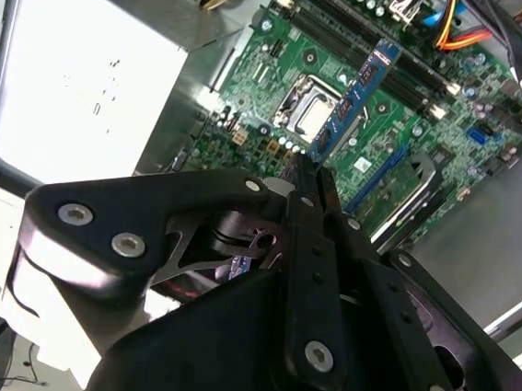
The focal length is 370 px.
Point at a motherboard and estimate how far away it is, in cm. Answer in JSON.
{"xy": [428, 134], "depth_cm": 32.3}
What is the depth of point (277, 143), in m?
0.33
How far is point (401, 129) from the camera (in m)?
0.32
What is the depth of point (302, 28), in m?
0.29
